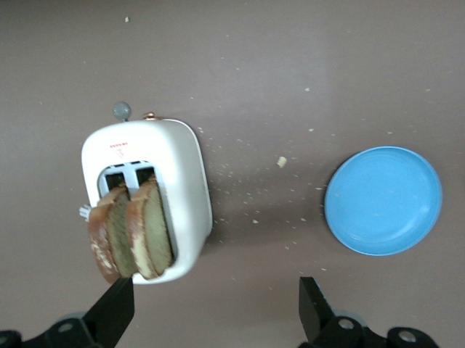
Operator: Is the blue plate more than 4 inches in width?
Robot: Yes.
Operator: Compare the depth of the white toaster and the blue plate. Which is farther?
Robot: blue plate
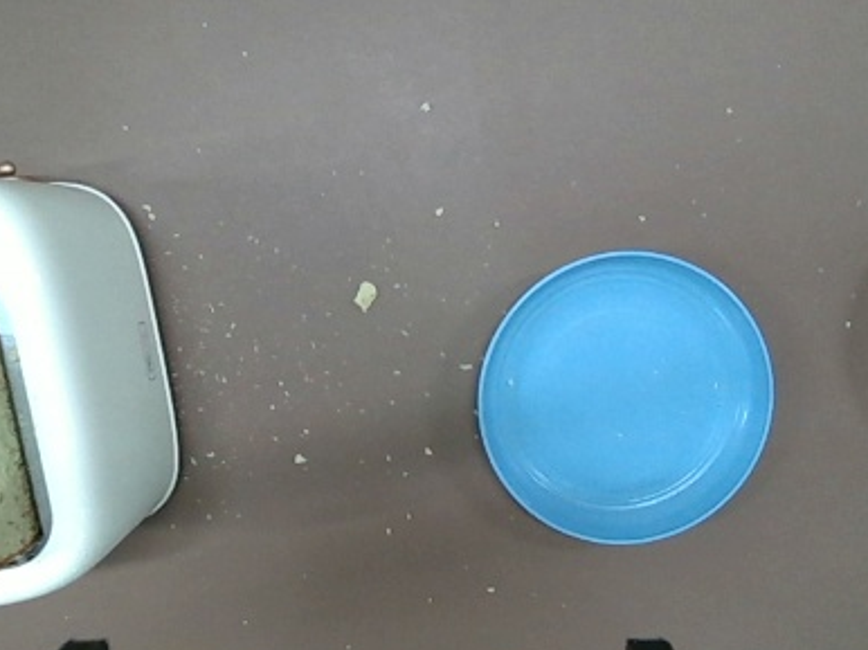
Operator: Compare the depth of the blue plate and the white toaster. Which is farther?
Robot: blue plate
